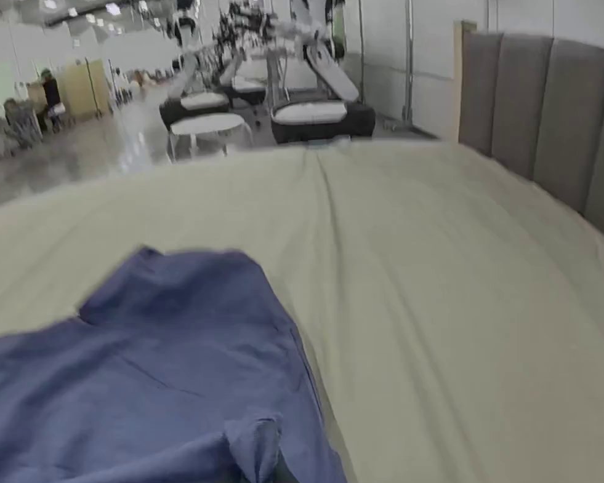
Measured in 3D, the distance from point column 417, row 159 to point column 177, row 34 is 335.6 cm.
The camera sees point column 417, row 159 at a depth of 81.6 cm.
Relative to point column 505, row 455, point column 276, row 115 is further back by 222.6 cm.
Of point column 416, row 429 and point column 199, row 58, nearest the camera position is point column 416, row 429.
Of the pair point column 394, row 243 and point column 177, row 34, the one farther out is point column 177, row 34.
The 3D distance between point column 276, row 115 and point column 394, row 243 comes to 218.1 cm.
Measured point to point, point column 505, row 455 and point column 416, row 429 are 7.4 cm apart.
